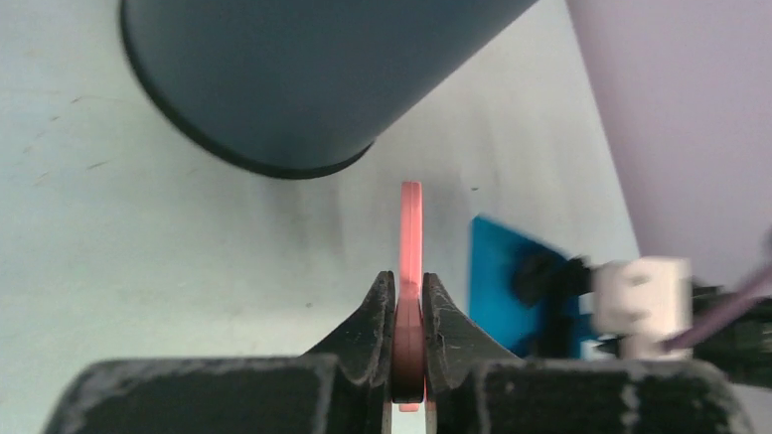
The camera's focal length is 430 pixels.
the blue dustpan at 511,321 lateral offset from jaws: right by 7.1 cm
